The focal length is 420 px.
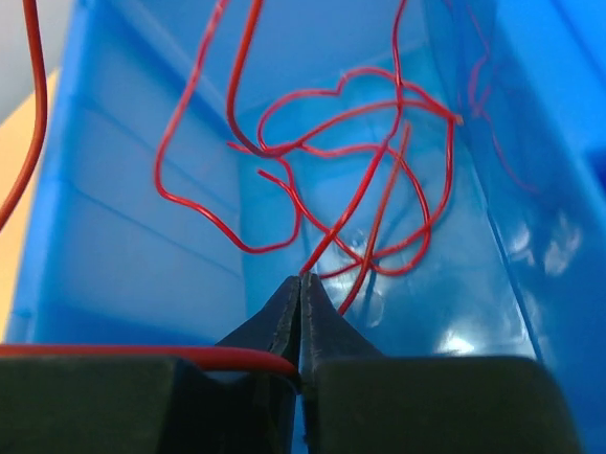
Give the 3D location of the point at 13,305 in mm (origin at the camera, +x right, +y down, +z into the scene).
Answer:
(-79, 21, 114)

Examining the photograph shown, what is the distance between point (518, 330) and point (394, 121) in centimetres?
11.6

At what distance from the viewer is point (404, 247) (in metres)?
0.187

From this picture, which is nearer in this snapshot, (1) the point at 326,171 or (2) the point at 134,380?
(2) the point at 134,380

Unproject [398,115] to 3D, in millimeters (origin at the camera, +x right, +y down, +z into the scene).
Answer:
(50, -58, 214)

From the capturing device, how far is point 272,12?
0.199 metres

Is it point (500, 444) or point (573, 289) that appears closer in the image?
point (500, 444)

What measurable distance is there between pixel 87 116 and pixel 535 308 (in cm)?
16.9

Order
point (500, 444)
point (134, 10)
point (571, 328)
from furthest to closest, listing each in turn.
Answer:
point (134, 10) → point (571, 328) → point (500, 444)

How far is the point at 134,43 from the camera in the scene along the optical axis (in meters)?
0.186

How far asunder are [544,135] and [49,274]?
12.9 cm

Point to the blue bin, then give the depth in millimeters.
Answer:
(127, 218), 152 millimeters

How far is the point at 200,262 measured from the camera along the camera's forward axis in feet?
0.612

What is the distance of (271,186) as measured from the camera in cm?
23.1

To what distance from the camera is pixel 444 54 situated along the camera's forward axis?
0.596 feet

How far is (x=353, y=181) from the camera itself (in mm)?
211

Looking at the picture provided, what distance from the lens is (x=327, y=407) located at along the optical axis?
31 mm

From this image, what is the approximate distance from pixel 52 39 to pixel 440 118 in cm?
40.4

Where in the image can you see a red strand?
(335,226)
